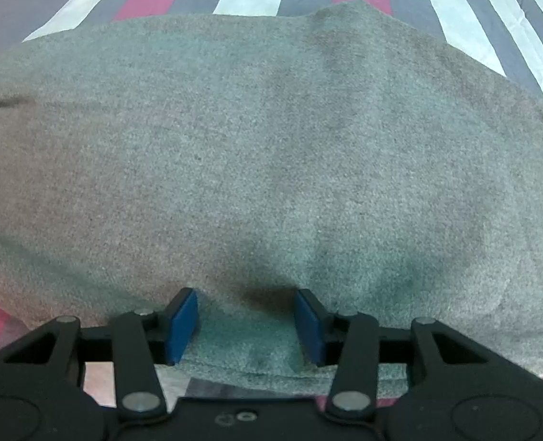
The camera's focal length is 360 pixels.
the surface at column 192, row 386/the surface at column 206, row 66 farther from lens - The surface at column 206, row 66
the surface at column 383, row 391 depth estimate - 12.5 cm
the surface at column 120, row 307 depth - 13.4 cm
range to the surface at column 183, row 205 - 15.9 cm
